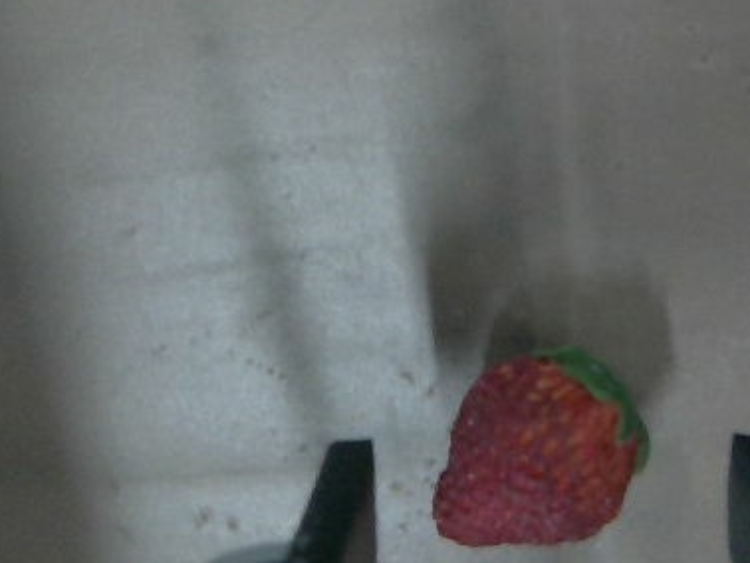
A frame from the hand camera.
Lining up the fingers on the strawberry near 550,443 means moving them 0.0cm to the left and 0.8cm up.
